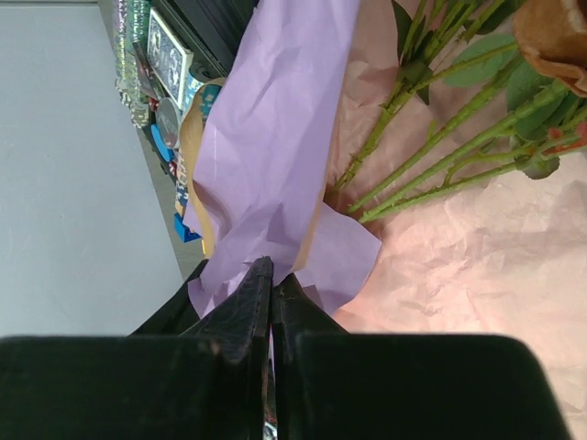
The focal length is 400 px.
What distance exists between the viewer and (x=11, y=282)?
69.4 centimetres

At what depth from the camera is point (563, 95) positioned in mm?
167

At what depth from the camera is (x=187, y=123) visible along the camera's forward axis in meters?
0.380

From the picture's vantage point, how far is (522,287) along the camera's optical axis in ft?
0.764

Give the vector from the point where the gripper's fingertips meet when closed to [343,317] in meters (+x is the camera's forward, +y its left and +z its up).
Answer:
(0.238, -0.056, -0.078)

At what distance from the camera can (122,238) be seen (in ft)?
2.647

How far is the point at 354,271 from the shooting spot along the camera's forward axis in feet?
1.090

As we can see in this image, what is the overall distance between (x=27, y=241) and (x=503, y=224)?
77.9 centimetres

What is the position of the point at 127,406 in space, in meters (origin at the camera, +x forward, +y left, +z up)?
(0.030, 0.013, -0.014)

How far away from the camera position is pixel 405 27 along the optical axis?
7.58 inches

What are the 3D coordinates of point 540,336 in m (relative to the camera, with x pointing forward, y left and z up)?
(0.234, -0.144, -0.068)

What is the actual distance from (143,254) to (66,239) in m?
0.150

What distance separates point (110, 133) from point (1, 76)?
0.670 ft

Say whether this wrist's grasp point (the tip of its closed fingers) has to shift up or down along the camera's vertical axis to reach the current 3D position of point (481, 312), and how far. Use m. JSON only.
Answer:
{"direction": "down", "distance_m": 0.043}

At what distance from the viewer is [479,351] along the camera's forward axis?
3.4cm

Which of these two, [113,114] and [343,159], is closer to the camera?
[343,159]

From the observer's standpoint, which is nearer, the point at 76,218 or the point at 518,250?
the point at 518,250

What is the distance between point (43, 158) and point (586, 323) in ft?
2.732

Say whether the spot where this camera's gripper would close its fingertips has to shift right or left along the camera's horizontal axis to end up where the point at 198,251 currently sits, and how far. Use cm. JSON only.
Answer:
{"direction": "left", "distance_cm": 15.4}

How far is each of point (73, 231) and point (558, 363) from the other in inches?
30.92

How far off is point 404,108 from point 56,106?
2.397ft

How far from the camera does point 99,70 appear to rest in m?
0.793

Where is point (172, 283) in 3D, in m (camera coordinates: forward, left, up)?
(0.864, 0.267, -0.140)

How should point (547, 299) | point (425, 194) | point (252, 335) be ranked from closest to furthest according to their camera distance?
1. point (252, 335)
2. point (547, 299)
3. point (425, 194)

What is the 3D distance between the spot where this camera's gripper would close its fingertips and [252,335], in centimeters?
7.3

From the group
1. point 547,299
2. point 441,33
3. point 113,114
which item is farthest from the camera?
point 113,114

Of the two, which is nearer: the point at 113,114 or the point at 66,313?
the point at 66,313
